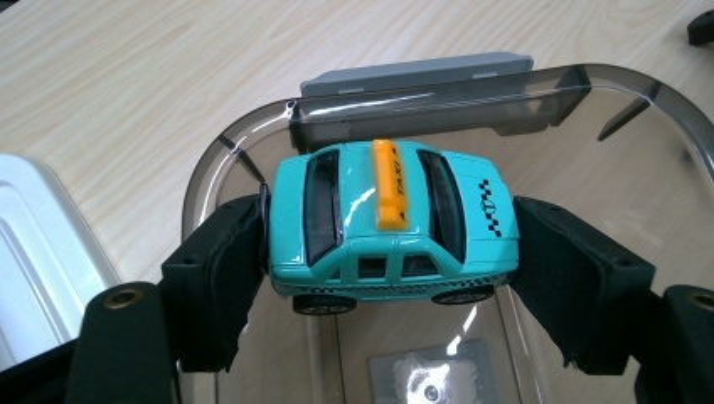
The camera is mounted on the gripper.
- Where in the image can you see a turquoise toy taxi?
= (388, 224)
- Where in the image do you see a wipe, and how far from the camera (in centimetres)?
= no wipe visible
